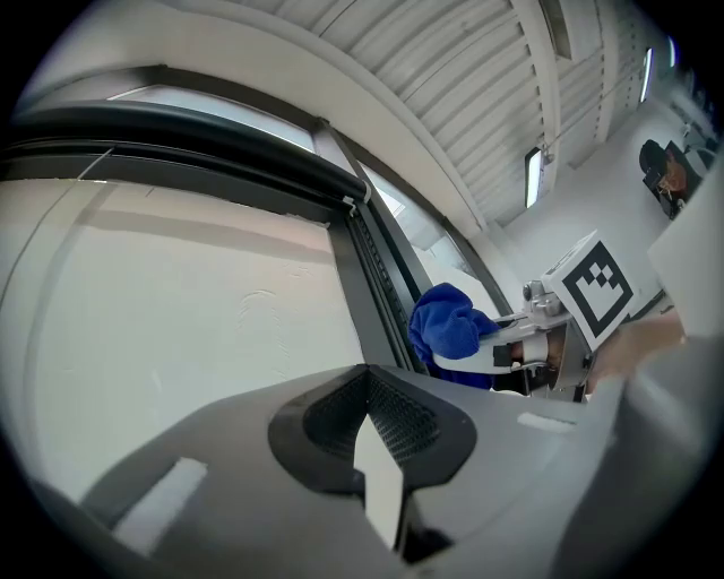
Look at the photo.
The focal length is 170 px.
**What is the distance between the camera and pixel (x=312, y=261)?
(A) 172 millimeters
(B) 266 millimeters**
(B) 266 millimeters

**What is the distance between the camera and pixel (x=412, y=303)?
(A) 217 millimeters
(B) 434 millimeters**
(A) 217 millimeters

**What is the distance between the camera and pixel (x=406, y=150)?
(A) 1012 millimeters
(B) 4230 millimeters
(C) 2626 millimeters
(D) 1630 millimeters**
(A) 1012 millimeters

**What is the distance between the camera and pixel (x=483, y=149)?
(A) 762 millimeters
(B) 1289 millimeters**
(B) 1289 millimeters

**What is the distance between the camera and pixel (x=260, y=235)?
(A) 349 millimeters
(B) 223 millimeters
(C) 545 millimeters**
(B) 223 millimeters

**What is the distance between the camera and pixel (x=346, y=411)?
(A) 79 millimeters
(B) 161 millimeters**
(A) 79 millimeters

